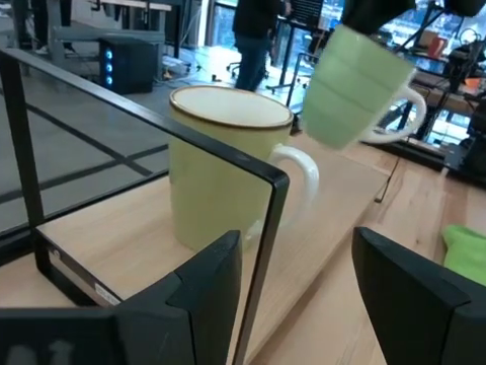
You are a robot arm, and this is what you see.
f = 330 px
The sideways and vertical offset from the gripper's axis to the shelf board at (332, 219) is 2.5 in to the right and 4.1 in down.
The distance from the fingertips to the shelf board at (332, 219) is 10.4 in.
